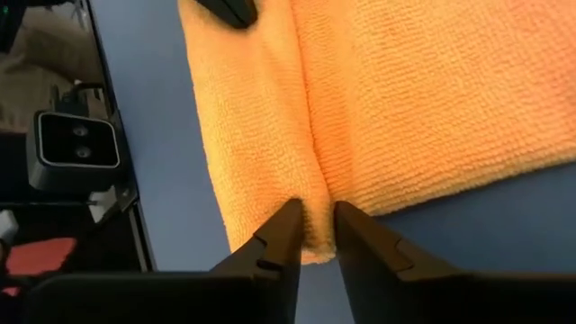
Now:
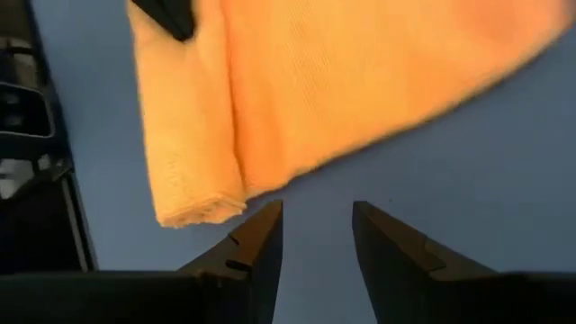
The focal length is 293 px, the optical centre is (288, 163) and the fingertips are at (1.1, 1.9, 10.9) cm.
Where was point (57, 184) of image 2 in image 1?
[125, 215]
